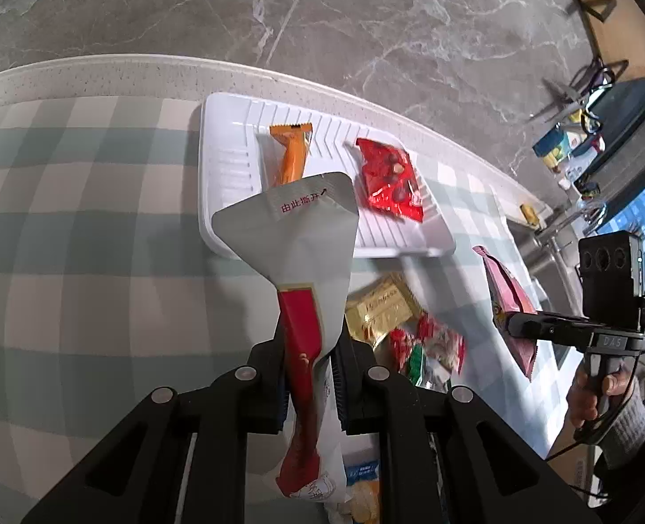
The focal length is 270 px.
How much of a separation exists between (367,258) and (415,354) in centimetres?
10.2

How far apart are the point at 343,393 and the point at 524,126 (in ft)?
2.06

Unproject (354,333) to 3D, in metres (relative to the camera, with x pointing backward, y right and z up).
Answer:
(-0.201, 0.024, -0.054)

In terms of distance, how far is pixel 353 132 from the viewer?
33.6cm

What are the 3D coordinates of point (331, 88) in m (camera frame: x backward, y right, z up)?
(-0.294, 0.014, 0.217)

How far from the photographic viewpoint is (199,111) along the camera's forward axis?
24.6 cm

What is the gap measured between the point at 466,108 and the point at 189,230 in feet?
1.45

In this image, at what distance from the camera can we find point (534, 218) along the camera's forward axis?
72.9 centimetres

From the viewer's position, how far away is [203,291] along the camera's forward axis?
17.6cm

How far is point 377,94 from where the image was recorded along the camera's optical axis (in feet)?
1.04

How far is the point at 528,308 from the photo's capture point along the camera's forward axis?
6.70 inches

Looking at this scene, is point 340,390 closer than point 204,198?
Yes

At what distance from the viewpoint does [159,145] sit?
8.20 inches

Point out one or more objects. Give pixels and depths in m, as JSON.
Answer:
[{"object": "white tray", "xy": [227, 153], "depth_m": 0.241}, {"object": "gold packet", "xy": [380, 306], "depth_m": 0.217}, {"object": "red packet", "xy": [389, 180], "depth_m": 0.279}, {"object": "orange packet", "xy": [292, 155], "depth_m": 0.232}, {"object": "green-edged bag", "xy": [417, 366], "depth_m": 0.199}]

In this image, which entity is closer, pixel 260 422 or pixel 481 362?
pixel 260 422

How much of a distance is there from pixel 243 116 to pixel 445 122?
32.4 cm

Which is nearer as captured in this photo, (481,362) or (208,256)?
(208,256)

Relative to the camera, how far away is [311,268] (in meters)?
0.09
